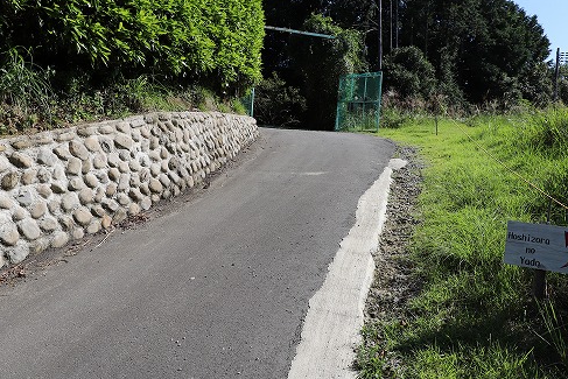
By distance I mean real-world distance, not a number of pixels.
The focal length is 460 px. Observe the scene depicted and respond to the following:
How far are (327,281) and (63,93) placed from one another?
3.52 meters

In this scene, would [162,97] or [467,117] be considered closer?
[162,97]

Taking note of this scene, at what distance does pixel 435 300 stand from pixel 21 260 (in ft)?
11.3

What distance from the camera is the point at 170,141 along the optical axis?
20.2ft

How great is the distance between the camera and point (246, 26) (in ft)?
33.2

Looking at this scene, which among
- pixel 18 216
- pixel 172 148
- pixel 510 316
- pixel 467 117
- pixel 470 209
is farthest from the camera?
pixel 467 117

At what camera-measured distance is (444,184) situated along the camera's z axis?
607cm

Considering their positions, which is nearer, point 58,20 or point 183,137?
point 58,20

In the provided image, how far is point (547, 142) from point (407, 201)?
2.36 metres

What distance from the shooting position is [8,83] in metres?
4.29

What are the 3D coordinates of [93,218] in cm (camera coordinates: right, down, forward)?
(-194, 29, 482)

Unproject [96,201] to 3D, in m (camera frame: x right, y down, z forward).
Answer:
(-1.94, 0.11, 4.85)

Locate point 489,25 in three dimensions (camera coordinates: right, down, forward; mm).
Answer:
(19040, -15255, 41664)

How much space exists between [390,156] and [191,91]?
4038 millimetres

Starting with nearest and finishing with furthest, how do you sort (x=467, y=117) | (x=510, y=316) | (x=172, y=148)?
(x=510, y=316)
(x=172, y=148)
(x=467, y=117)

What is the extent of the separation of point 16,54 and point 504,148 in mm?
6790

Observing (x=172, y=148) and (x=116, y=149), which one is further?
(x=172, y=148)

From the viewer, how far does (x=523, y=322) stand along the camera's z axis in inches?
122

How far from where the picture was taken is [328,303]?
3.71m

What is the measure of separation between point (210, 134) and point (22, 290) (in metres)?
4.10

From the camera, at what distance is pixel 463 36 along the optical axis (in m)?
41.0

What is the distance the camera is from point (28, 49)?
4603 mm

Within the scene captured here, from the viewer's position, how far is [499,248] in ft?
12.5
